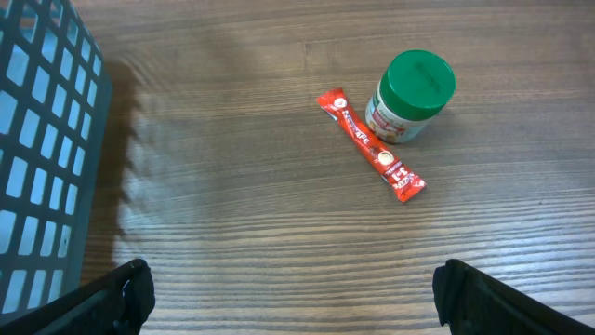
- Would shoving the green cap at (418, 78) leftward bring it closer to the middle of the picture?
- yes
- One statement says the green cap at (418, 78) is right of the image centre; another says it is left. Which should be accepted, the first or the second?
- the first
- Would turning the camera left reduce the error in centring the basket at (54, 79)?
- yes
